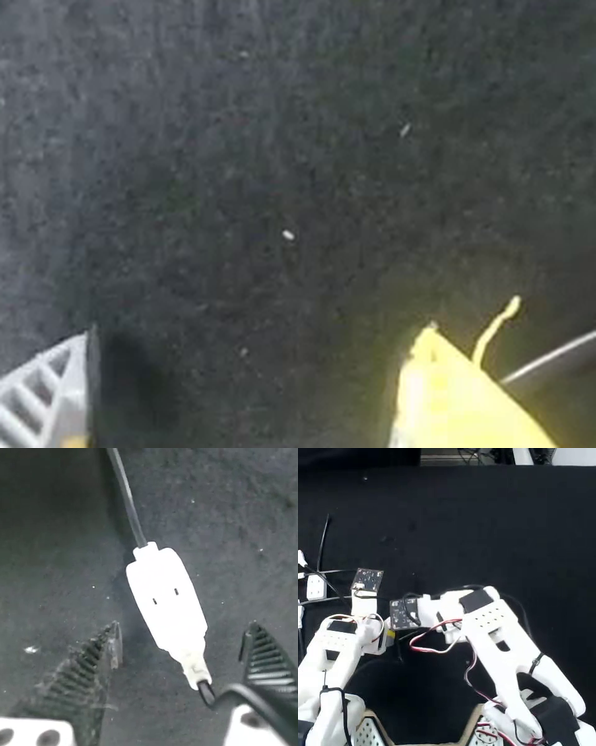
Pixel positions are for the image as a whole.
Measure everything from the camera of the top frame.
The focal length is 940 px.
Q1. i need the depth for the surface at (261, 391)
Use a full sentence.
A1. The z-distance from the camera to the surface at (261, 391) is 5 inches.

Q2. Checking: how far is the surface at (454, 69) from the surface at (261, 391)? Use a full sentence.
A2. The surface at (261, 391) lies at a distance from the surface at (454, 69) of about 2 inches.

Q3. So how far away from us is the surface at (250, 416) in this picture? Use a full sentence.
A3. The z-distance from the camera to the surface at (250, 416) is 5 inches.

